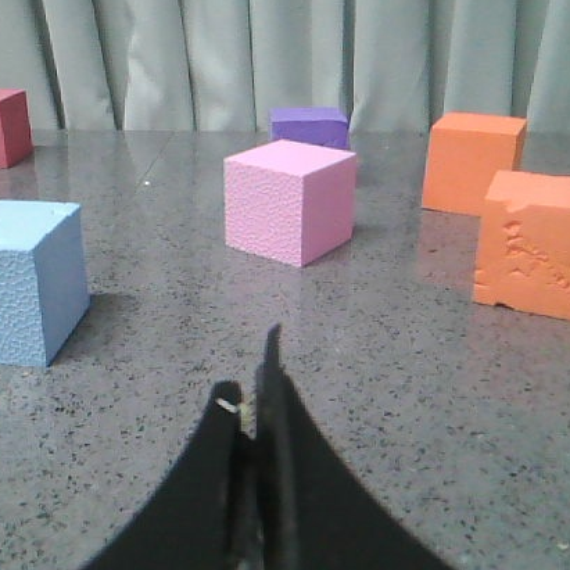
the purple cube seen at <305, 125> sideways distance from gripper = 4.5 centimetres to the right
